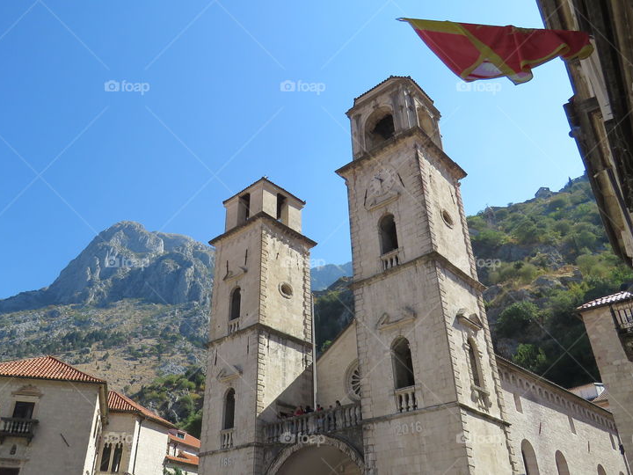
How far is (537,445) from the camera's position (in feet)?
72.3

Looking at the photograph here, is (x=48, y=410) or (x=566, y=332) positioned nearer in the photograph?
(x=48, y=410)

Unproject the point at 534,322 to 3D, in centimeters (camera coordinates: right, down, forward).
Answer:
(2685, 1051, 6519)

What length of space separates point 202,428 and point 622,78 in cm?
2094

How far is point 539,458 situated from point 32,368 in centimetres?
2458

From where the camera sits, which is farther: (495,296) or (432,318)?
(495,296)

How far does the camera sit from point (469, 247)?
21067 mm

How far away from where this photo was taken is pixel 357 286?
1954 centimetres

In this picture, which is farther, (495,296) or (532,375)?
(495,296)

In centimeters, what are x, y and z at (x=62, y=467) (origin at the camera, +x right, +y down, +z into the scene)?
(-1201, 1089, 2358)

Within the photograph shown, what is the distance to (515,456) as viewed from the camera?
17.1m

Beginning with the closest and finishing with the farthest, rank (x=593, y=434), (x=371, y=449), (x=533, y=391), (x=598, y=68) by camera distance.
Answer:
(x=598, y=68) < (x=371, y=449) < (x=533, y=391) < (x=593, y=434)

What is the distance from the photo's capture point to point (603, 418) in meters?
30.5

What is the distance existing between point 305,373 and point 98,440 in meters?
13.7

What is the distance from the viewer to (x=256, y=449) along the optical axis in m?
19.8

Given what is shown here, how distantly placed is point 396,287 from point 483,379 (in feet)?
13.6

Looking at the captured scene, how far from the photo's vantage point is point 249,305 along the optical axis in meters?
23.6

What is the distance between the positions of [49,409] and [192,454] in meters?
22.6

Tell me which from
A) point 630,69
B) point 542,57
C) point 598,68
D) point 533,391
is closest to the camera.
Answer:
point 630,69

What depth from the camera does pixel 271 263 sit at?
24.9 m

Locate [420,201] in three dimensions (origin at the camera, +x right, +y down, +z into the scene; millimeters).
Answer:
(3855, -1325, 19333)

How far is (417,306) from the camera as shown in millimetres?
17630

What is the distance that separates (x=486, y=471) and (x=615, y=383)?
7601mm
